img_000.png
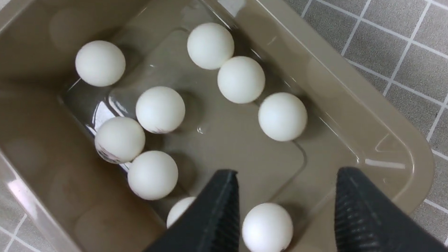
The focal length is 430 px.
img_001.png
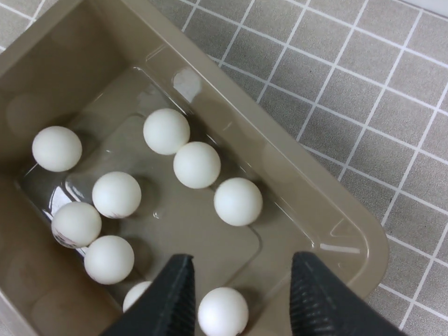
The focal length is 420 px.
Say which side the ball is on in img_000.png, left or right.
Left

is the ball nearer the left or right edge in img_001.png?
Left

